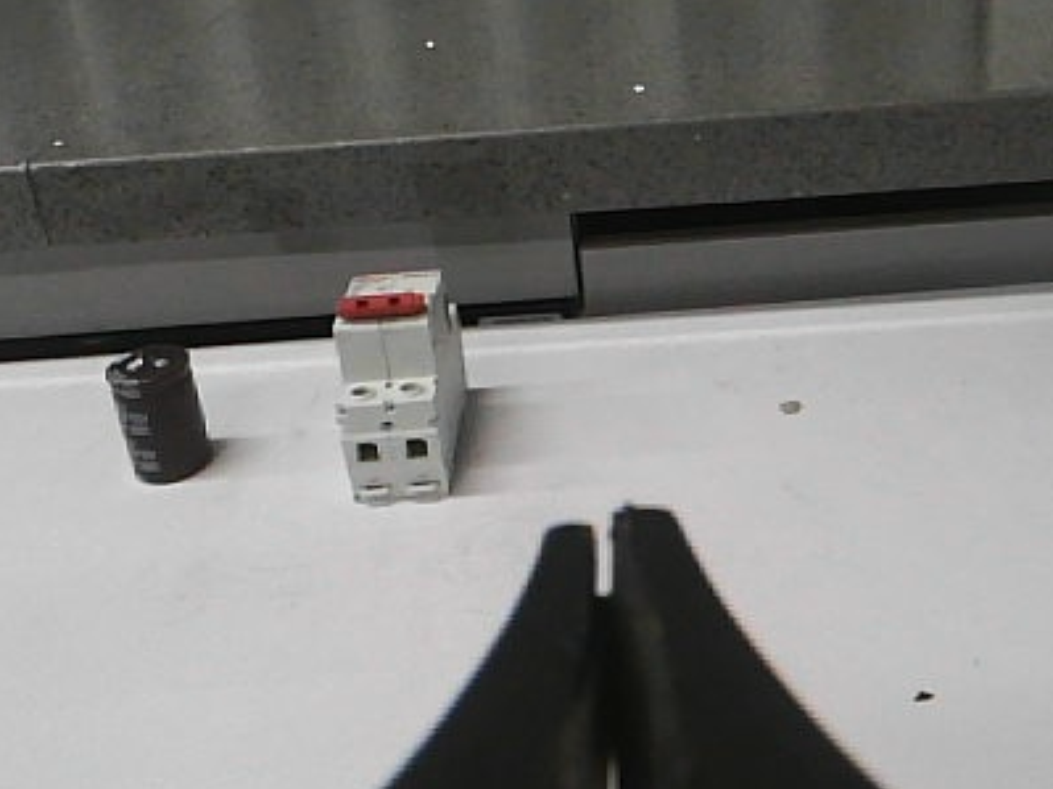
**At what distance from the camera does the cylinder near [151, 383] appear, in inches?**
19.0 inches

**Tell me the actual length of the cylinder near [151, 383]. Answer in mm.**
50 millimetres

